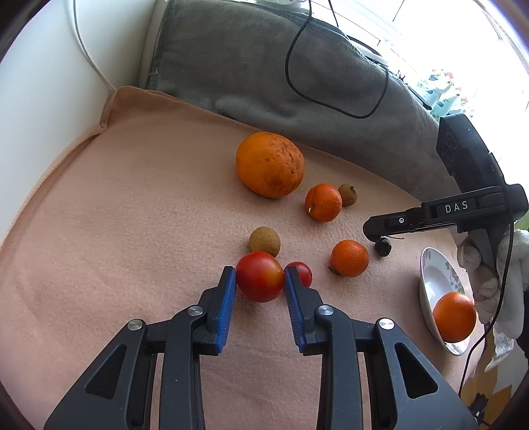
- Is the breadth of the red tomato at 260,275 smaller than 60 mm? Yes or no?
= yes
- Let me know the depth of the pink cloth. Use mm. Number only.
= 138
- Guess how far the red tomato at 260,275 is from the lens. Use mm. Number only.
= 117
